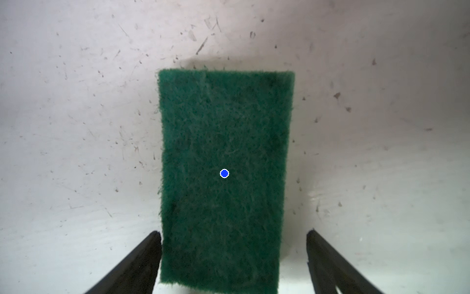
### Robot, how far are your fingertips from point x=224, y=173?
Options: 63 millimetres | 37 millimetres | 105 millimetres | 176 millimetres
37 millimetres

